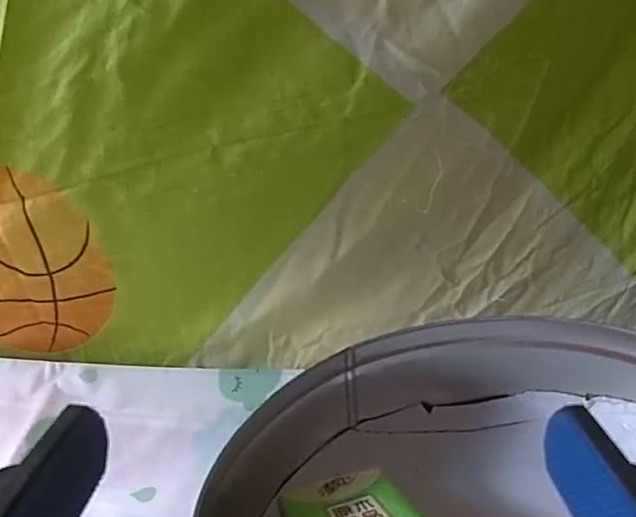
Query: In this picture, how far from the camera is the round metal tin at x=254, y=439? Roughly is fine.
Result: 21 centimeters
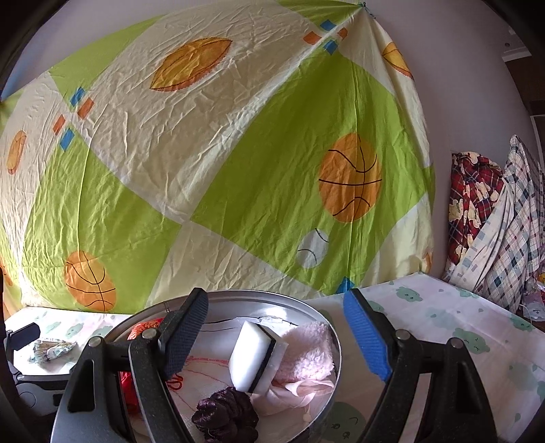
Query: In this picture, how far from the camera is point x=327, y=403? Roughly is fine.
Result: 10 centimeters
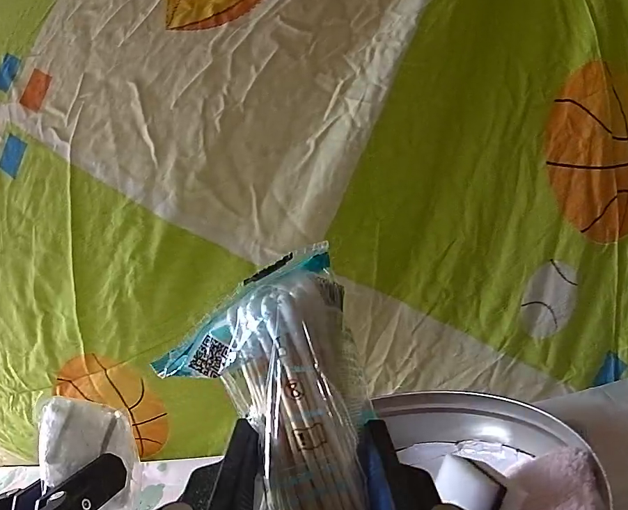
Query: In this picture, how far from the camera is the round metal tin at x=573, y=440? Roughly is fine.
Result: 20 centimeters
